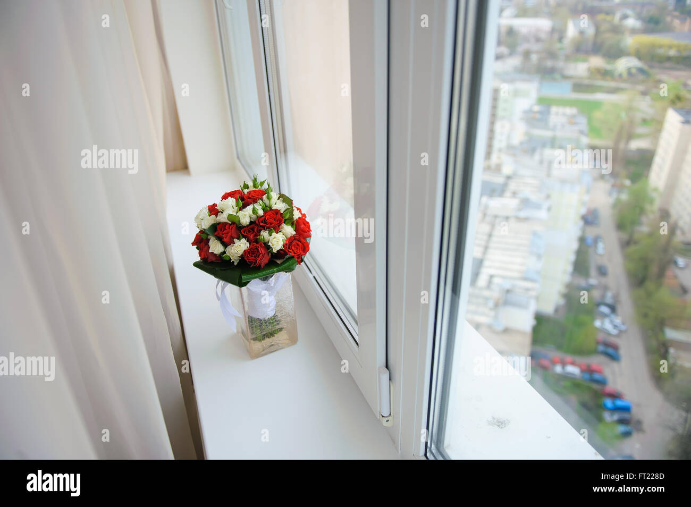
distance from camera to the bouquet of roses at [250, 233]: 915 millimetres.
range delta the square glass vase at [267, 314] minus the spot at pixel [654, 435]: 528 millimetres.
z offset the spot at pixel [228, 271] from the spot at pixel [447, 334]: 209 millimetres.
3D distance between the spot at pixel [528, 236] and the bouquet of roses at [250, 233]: 515 millimetres.
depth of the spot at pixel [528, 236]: 543 millimetres.
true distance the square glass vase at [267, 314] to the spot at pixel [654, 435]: 688 millimetres.
